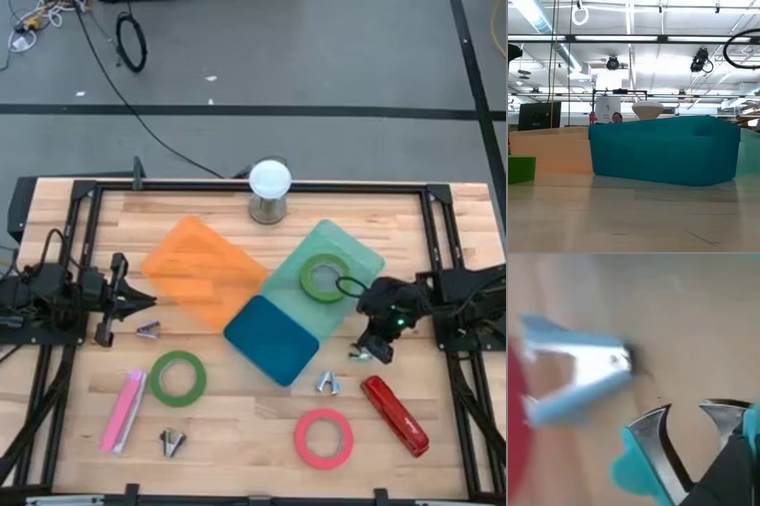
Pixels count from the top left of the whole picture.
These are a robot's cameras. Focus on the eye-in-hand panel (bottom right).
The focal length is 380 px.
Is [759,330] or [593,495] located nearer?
[759,330]

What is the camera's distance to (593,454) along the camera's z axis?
198mm

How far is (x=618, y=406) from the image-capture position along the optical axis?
188 millimetres

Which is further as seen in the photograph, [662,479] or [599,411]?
[599,411]

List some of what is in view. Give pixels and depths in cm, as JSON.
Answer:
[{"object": "teal stapler remover", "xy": [649, 446], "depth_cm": 13.3}]

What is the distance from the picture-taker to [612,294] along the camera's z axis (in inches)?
7.70

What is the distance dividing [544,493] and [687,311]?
0.128 metres

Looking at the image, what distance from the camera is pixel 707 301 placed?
0.519 feet

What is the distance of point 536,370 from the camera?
232 mm

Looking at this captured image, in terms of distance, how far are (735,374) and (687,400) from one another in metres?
0.025

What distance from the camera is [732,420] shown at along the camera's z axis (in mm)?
123

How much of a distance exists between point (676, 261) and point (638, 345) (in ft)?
0.137

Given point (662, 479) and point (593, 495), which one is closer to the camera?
point (662, 479)

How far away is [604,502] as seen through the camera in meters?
0.191

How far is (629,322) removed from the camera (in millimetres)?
187

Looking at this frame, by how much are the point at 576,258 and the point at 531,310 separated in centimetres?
4.4

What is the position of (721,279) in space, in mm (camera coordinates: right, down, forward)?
(36, -41, 154)

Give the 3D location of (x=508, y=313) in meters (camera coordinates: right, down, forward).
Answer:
(-0.074, -0.040, 0.254)
